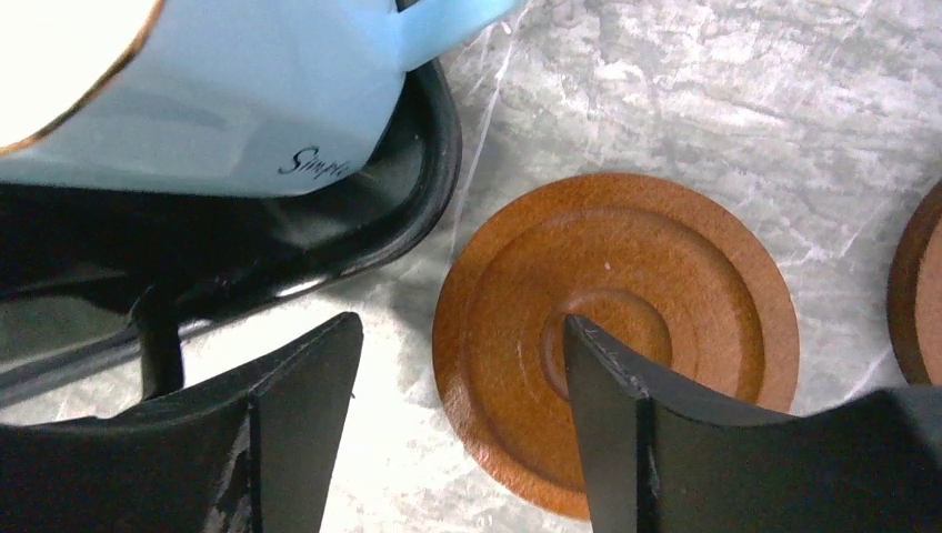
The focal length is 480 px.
fingertip-to-coaster near x=617, y=249 distance (cm) ... 5.3
